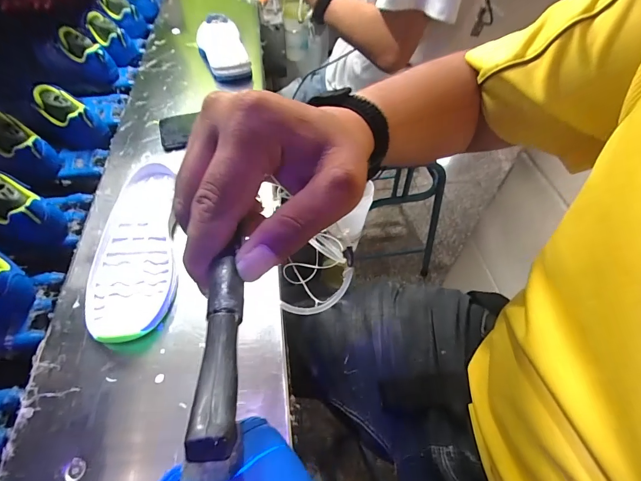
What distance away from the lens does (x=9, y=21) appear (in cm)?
89.9

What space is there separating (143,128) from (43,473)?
46.6cm

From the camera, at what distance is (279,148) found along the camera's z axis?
0.515 feet

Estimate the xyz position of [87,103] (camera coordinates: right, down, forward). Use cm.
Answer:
(-44.2, -25.8, 65.3)

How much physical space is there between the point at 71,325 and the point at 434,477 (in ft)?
1.346

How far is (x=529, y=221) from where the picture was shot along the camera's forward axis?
74.5cm

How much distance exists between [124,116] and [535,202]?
2.597ft

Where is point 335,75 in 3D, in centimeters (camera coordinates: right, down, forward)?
(3.5, -39.3, 82.0)

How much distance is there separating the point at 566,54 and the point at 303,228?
0.238 m

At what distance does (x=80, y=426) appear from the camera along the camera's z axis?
11.91 inches

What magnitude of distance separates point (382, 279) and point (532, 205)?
1.903 feet

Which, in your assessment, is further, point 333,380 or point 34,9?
point 34,9

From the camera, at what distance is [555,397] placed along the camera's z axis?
251mm

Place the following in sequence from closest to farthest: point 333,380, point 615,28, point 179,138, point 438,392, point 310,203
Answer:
point 310,203
point 615,28
point 438,392
point 333,380
point 179,138

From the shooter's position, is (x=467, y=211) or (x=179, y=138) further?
(x=467, y=211)

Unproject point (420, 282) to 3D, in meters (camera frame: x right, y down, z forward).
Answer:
(0.352, 0.146, 1.208)

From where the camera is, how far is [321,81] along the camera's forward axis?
2.877ft

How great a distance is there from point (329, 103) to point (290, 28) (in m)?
0.923

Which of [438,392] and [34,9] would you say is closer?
[438,392]

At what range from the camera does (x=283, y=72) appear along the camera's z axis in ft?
3.534

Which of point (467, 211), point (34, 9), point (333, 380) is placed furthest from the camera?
point (467, 211)

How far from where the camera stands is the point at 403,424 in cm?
40.6

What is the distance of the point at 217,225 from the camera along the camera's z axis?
0.494ft
